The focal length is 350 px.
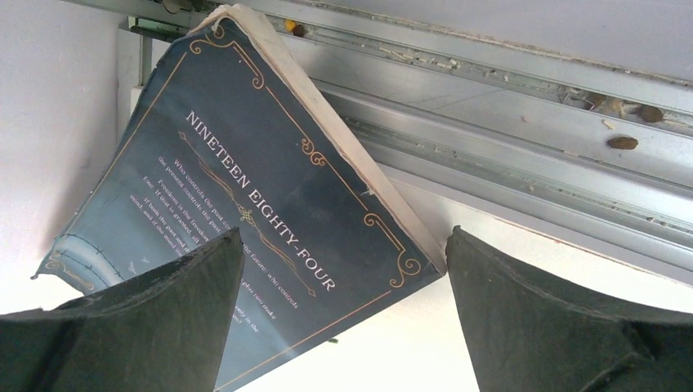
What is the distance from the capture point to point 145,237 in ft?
0.633

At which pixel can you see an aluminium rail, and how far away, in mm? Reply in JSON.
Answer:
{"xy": [532, 156], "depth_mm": 141}

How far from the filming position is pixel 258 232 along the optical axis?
16.7cm

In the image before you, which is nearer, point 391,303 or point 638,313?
point 638,313

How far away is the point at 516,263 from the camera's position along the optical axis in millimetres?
105

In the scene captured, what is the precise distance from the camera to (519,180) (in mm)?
144

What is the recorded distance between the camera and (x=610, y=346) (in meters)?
0.058

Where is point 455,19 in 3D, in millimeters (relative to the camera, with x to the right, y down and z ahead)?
(49, -82, 163)

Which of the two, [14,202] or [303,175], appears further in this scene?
[14,202]

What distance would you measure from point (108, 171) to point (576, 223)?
8.91 inches

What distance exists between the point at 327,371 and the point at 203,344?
0.385 ft

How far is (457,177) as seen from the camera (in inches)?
5.99

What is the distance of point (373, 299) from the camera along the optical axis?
157mm

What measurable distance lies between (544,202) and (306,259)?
10.5cm

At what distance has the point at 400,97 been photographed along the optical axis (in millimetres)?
174

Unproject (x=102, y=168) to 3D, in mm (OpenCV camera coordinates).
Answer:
(-166, -19, 235)

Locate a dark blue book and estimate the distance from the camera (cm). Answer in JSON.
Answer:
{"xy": [246, 188], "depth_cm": 16.1}

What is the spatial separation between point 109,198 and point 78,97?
2.71 inches

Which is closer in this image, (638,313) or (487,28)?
(638,313)
